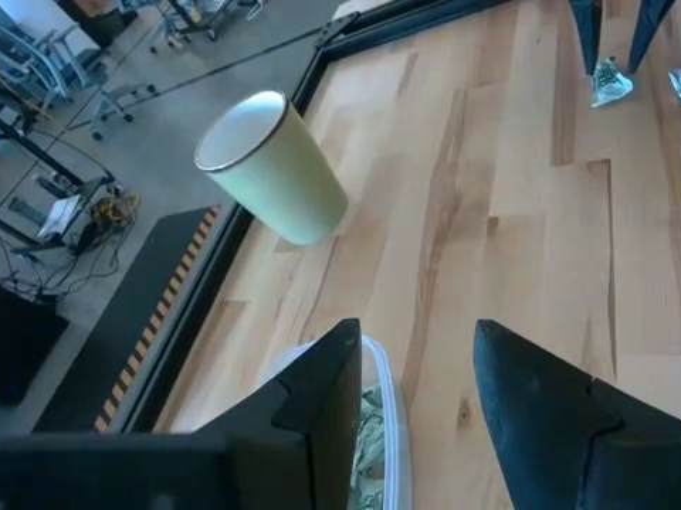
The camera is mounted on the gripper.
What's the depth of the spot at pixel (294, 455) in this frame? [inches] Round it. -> Roughly 2 in from the viewpoint.
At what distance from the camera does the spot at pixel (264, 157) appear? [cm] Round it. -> About 37 cm.
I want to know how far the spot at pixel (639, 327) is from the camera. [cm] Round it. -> Roughly 25 cm.
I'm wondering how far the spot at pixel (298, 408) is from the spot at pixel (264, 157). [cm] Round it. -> ~32 cm
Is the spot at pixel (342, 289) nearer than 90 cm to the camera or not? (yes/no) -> yes
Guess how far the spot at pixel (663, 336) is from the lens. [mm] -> Its depth is about 238 mm.
